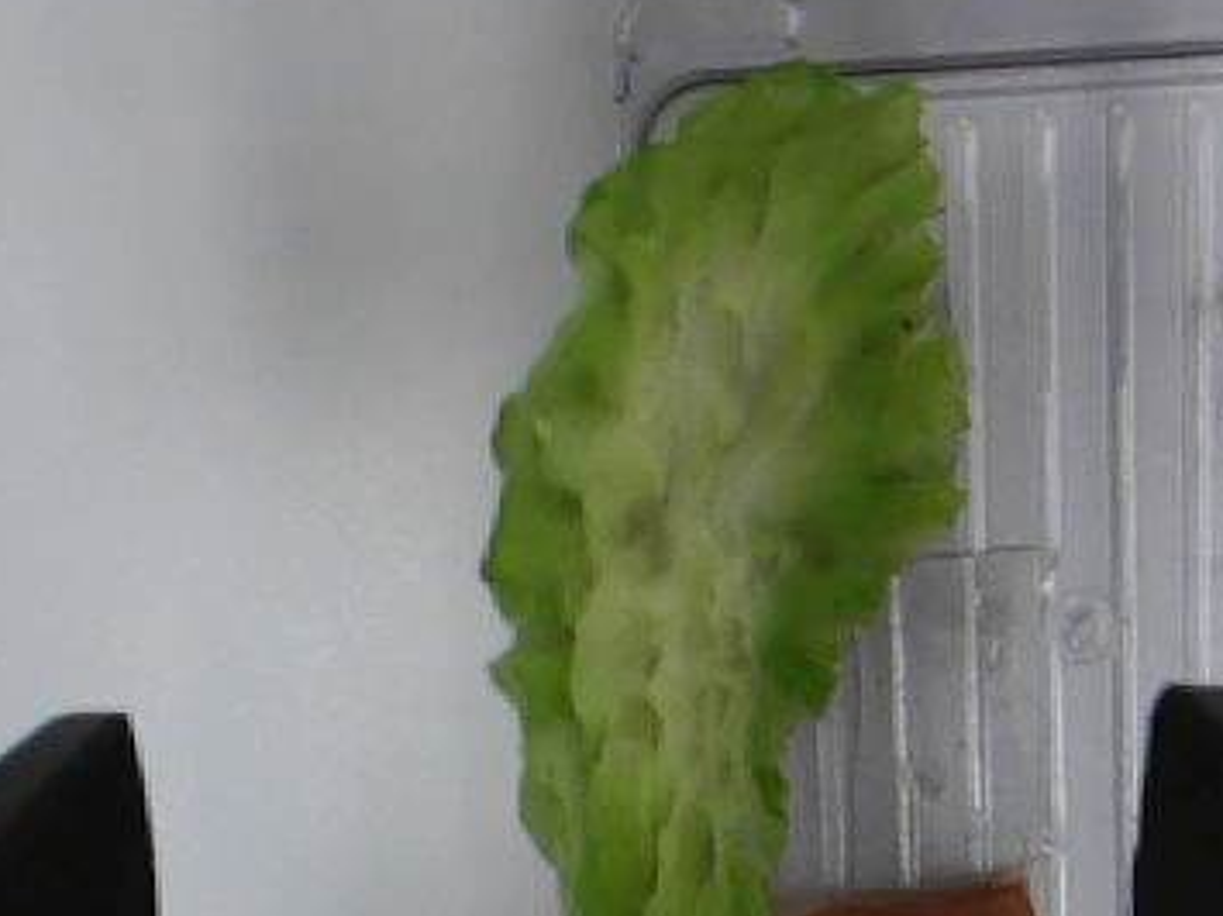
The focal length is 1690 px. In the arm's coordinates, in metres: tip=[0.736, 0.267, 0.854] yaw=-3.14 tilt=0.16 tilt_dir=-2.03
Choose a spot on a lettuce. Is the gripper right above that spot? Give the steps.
Lettuce: pixel (728, 439)
Spot straight below the gripper: (595, 617)
Error right in the picture: about 0.019 m
Error up in the picture: about 0.006 m
Picture right, in the arm's axes = (cos(yaw), sin(yaw)) = (cos(-3.14), sin(-3.14)) = (-1.000, -0.002)
Picture up, in the arm's axes = (-sin(yaw), cos(yaw)) = (0.002, -1.000)
Move = error right * picture right + error up * picture up = 0.019 * (-1.000, -0.002) + 0.006 * (0.002, -1.000) = (-0.019, -0.006) m
New position = tip + move = (0.736, 0.267) + (-0.019, -0.006) = (0.717, 0.261) m
Distance to move = sqrt((-0.019)^2 + (-0.006)^2) = 0.01992 m
Lined up (within 0.02 m)? 0.01992 < 0.02, so yes
